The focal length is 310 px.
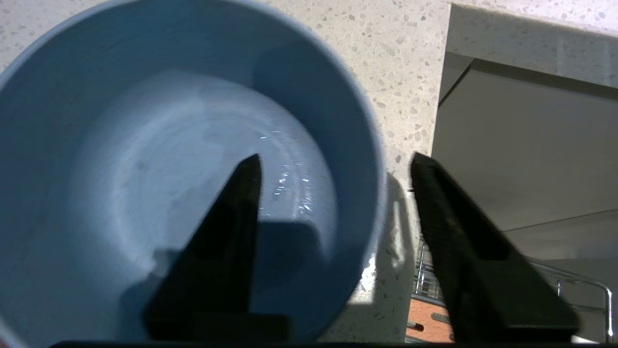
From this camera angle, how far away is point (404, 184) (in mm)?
148

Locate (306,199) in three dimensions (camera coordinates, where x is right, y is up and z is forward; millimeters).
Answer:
(0, -9, 146)

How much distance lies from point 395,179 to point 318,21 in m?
0.104

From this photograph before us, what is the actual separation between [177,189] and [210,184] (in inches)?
0.62

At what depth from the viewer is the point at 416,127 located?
0.159 meters

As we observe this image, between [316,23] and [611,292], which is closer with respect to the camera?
[316,23]

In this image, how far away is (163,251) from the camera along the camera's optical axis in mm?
146

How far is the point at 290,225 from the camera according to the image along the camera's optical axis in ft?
0.472

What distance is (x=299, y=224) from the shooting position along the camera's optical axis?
0.472 feet

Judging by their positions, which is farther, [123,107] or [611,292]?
[611,292]

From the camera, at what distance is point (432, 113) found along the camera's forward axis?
16.1 centimetres

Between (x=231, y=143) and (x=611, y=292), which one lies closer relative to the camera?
(x=231, y=143)

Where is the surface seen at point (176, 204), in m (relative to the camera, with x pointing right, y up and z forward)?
(-0.062, -0.011, 0.149)

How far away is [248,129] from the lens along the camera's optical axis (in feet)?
0.496

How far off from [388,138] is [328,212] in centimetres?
4.9

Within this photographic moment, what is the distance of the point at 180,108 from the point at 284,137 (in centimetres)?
5.2

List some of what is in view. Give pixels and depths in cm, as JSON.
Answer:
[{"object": "blue bowl", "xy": [145, 145], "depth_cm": 14.9}]

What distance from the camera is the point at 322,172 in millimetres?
146
